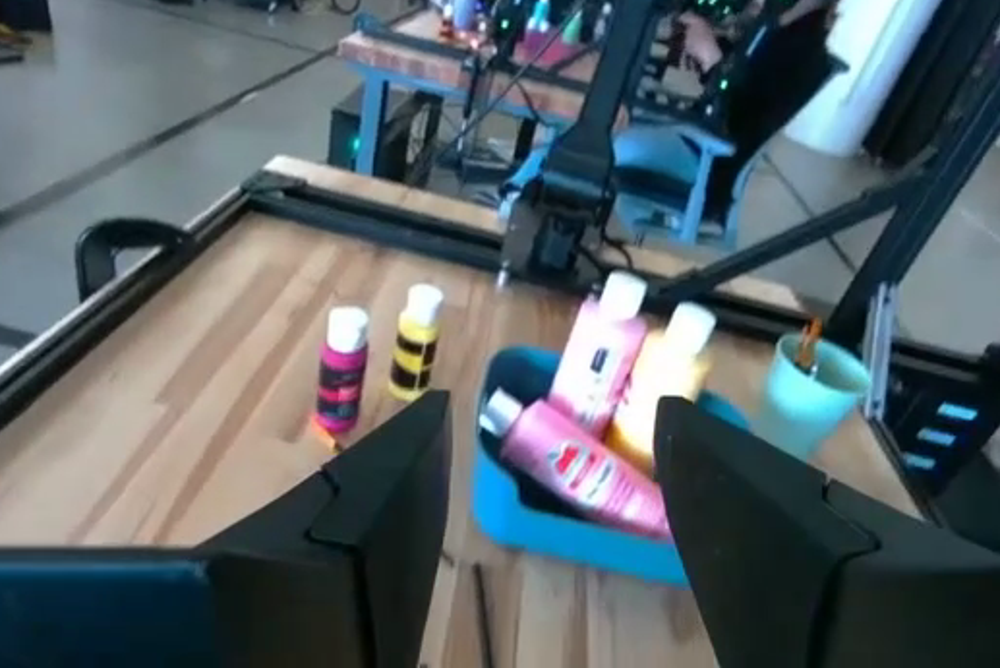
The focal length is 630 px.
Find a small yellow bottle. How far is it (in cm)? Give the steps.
Location: (672, 364)
Edges: (633, 369), (693, 400)
Apparent size = √((693 - 633)² + (400 - 369)²) = 68 px
Real size ≈ 4.5 cm
Depth = focal length × real size / apparent size = 630 × 4.5 / 68 = 41.7 cm
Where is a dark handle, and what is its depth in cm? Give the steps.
Location: (117, 235)
Edges: (75, 270), (161, 222)
Apparent size = √((161 - 75)² + (270 - 222)²) = 98 px
Real size ≈ 8.6 cm
Depth = focal length × real size / apparent size = 630 × 8.6 / 98 = 55.3 cm
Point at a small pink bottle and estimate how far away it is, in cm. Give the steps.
Location: (550, 448)
Edges: (560, 495), (597, 441)
Apparent size = √((597 - 560)² + (495 - 441)²) = 65 px
Real size ≈ 4.4 cm
Depth = focal length × real size / apparent size = 630 × 4.4 / 65 = 42.6 cm
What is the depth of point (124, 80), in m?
3.24
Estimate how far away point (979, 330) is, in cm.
312.4
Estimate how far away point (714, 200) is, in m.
2.13
